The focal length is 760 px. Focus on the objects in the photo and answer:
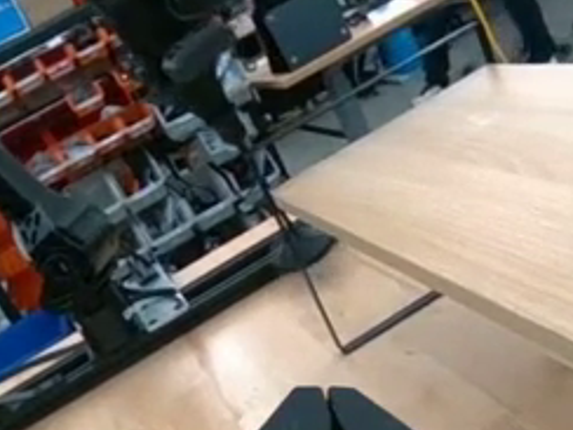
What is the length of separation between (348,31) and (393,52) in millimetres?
368

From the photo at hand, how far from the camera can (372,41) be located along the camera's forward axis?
2.500 m

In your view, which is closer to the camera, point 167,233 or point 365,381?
point 365,381

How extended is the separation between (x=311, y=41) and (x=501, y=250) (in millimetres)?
2254

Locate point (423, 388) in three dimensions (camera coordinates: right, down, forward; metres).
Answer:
(0.094, 0.120, 0.518)

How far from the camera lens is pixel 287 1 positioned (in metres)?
2.471

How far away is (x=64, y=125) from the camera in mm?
2492

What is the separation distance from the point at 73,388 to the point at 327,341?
11.37 inches

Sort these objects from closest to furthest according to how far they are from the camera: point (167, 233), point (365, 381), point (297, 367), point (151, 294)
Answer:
1. point (365, 381)
2. point (297, 367)
3. point (151, 294)
4. point (167, 233)

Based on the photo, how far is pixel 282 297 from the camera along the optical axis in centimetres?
75.3

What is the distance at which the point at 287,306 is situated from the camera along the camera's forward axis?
0.731m

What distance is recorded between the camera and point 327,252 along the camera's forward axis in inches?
31.86

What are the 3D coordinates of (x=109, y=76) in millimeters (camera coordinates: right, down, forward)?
(-572, -439, 2462)

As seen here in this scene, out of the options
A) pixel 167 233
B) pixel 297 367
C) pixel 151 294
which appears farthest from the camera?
pixel 167 233

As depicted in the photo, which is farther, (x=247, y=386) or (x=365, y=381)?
(x=247, y=386)

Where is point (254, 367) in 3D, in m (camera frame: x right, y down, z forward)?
(-0.028, 0.133, 0.650)

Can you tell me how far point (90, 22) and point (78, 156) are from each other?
1.366 ft

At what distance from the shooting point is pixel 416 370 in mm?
543

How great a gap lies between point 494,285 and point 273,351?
380mm

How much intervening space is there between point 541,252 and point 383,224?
4.38 inches

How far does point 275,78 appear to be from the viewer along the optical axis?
8.258 feet

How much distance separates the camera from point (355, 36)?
252.9 cm
